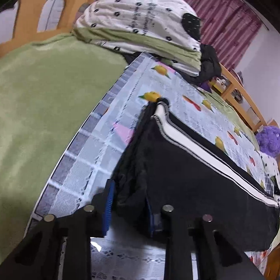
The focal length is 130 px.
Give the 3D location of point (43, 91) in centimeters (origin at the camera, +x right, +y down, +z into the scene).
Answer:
(-16.0, -8.7, 17.1)

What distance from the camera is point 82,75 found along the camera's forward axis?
25.0 cm

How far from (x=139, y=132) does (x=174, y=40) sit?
1.755ft

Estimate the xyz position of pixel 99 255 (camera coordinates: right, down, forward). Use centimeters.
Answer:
(-3.3, 10.4, 8.1)

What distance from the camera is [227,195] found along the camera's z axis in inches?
7.90

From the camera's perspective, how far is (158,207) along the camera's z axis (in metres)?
0.081

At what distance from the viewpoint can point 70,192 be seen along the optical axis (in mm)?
107

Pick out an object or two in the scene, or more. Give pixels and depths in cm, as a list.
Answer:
- pants [194,183]: 18.0 cm
- mat [95,159]: 14.5 cm
- green bed [17,120]: 11.8 cm

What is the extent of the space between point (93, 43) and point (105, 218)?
653 millimetres

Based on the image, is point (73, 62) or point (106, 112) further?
point (73, 62)

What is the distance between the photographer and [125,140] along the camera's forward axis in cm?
18.6

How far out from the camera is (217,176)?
0.220 meters

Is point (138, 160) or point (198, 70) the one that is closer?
point (138, 160)

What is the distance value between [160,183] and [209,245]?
11.2cm

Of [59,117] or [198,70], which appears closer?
[59,117]

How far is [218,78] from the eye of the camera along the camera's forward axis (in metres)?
1.582

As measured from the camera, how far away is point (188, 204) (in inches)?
6.07

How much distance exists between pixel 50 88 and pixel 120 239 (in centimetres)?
25.0
